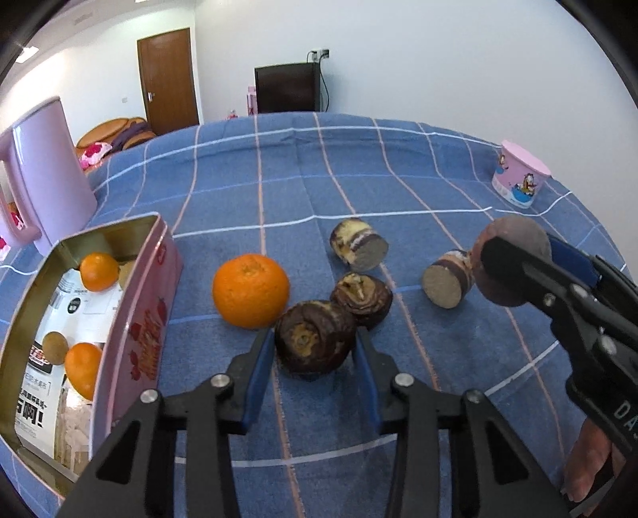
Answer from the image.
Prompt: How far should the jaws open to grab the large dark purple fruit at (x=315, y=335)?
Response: 4.0 cm

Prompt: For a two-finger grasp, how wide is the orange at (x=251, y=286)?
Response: 4.4 cm

